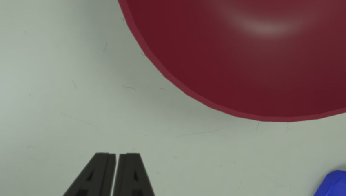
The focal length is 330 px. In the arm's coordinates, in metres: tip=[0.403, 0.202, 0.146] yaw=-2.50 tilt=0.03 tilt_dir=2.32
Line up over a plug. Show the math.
Plug: at (333, 184)
Going straight down, the gripper lands at: (135, 50)
Error right in the image ≈ 0.135 m
Error up in the image ≈ -0.092 m
Image right, in the arm's axes = (cos(yaw), sin(yaw)) = (cos(-2.50), sin(-2.50)) = (-0.801, -0.598)
Image up, in the arm's axes = (-sin(yaw), cos(yaw)) = (0.598, -0.801)
Move = error right × image right + error up × image up = 0.135 × (-0.801, -0.598) + (-0.092) × (0.598, -0.801) = (-0.163, -0.007) m
Goal = tip + move = (0.403, 0.202) + (-0.163, -0.007) = (0.240, 0.195) m
Length of the move = √((-0.163)² + (-0.007)²) = 0.163 m
Lined up before the move (within 0.02 m)? 0.163 ≥ 0.02, so no
